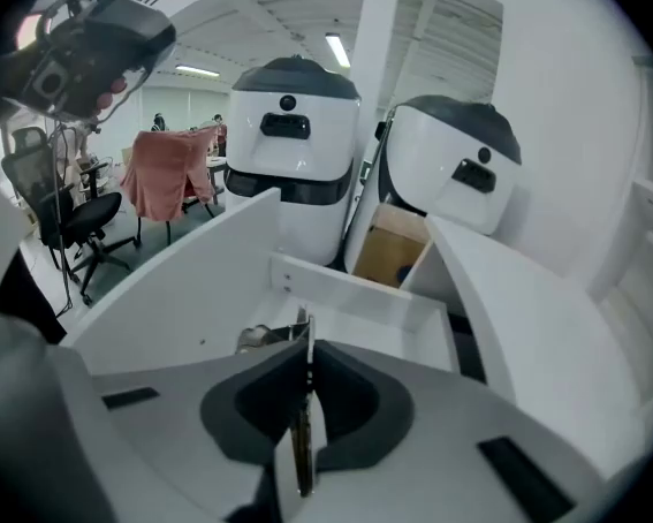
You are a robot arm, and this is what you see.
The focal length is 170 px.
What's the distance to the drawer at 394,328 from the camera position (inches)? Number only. 11.8
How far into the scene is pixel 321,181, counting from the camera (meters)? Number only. 0.616
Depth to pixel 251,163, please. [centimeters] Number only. 54.0
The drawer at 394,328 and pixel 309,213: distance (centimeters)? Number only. 53.6
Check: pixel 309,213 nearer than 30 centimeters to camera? No
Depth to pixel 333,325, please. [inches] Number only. 11.3
